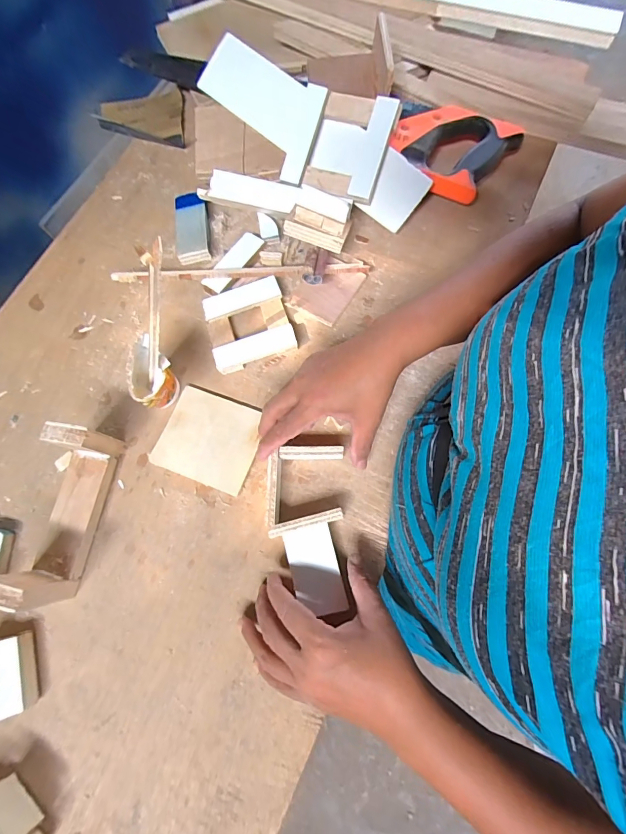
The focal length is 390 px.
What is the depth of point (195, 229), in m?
0.469
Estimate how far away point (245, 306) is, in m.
0.428
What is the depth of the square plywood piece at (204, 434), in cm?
41.0
